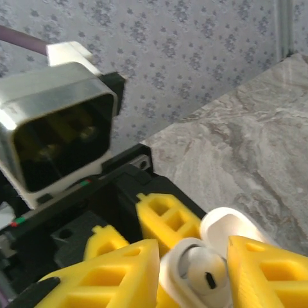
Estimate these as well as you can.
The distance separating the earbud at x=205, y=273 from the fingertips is 1.1 centimeters.
